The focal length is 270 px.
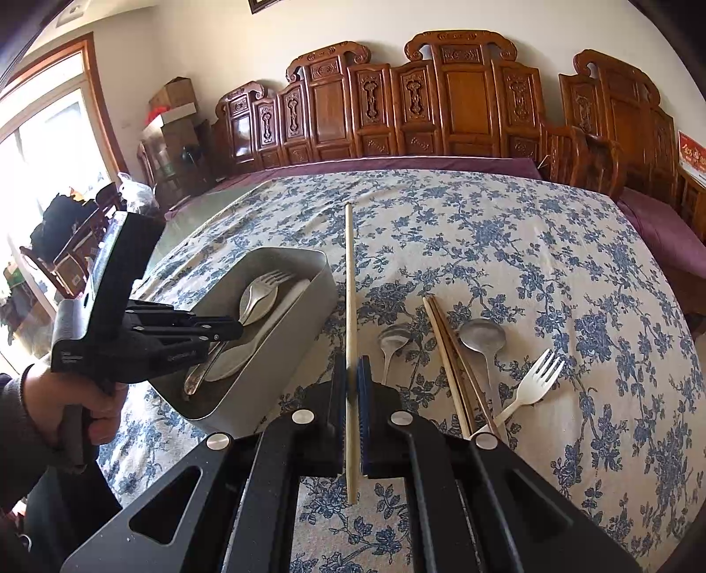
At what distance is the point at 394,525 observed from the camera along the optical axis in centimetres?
13.0

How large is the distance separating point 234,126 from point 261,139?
0.305m

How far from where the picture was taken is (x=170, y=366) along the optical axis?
145 mm

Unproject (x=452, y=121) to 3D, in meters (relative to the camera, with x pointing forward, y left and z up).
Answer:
(0.968, -0.454, 0.789)

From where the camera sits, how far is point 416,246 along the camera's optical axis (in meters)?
0.349

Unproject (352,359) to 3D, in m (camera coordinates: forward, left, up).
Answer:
(0.124, 0.000, -0.029)

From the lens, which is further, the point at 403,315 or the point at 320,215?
the point at 320,215

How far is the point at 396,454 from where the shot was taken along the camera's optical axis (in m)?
0.069

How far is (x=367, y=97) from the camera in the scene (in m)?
1.077

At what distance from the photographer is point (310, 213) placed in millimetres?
508

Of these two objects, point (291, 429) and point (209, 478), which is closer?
point (209, 478)

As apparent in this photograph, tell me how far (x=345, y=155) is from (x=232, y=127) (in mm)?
955

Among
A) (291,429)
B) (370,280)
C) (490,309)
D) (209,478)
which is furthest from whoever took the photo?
(370,280)

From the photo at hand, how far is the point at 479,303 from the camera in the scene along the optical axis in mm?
258

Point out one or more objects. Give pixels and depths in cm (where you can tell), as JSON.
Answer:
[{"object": "small metal spoon", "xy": [390, 342], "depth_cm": 24.6}, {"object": "blue floral tablecloth", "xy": [551, 265], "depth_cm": 27.3}, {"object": "long pale wooden chopstick", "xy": [349, 282]}, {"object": "larger metal spoon", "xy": [483, 340], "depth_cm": 21.9}, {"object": "white plastic fork", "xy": [531, 384], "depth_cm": 17.5}]

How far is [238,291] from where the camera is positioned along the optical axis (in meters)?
0.312

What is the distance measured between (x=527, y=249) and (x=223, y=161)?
81.91 inches

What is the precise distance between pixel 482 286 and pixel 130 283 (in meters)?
0.316
